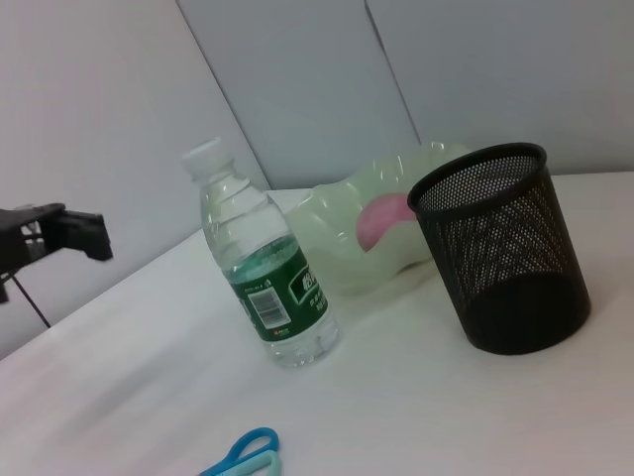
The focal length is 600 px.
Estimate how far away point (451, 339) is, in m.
0.404
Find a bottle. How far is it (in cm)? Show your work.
Location: (265, 273)
Opposite edges: (199, 147), (316, 359)
Apparent span = √((316 − 199)² + (359 − 147)²) = 242 px
Actual span ≈ 17.8 cm
Distance from the camera = focal length × actual span ÷ apparent span = 600 × 17.8 ÷ 242 = 44.1 cm
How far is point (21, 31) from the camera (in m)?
0.796
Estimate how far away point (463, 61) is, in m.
0.583
